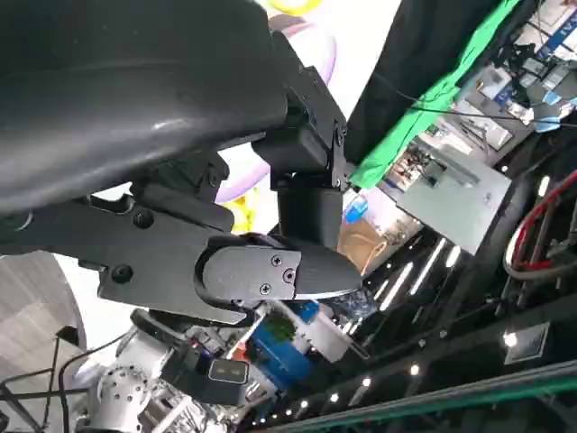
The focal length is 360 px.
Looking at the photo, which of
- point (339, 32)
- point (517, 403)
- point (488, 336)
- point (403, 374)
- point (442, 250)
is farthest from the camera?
point (442, 250)

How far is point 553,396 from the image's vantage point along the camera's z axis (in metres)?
2.164

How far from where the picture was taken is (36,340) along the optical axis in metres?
1.508

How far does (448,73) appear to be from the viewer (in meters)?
0.803

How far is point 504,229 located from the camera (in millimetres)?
4537

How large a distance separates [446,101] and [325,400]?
4616 millimetres

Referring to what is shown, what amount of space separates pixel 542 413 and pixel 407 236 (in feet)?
14.739

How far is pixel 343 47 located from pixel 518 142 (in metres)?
6.020

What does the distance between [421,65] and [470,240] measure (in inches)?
33.71

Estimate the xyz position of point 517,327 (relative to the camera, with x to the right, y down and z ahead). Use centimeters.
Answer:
(187.7, 91.9, 294.9)

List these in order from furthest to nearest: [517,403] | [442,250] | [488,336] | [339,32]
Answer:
1. [442,250]
2. [488,336]
3. [517,403]
4. [339,32]

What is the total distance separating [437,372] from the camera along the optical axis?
3.595 m

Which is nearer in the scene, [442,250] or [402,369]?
[402,369]

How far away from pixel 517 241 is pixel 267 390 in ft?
14.122

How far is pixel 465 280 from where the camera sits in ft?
13.886

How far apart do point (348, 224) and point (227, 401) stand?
127.8cm

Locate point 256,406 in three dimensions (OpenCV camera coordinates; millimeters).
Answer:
(-594, 3054, 5698)

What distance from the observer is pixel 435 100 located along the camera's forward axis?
37.46 inches

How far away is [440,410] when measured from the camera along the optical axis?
9.270 feet

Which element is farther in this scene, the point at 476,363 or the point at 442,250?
the point at 442,250

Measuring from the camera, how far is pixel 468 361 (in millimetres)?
3317

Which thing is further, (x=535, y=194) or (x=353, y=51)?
(x=535, y=194)

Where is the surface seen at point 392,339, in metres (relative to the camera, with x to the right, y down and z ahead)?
(1.408, 1.733, 5.023)
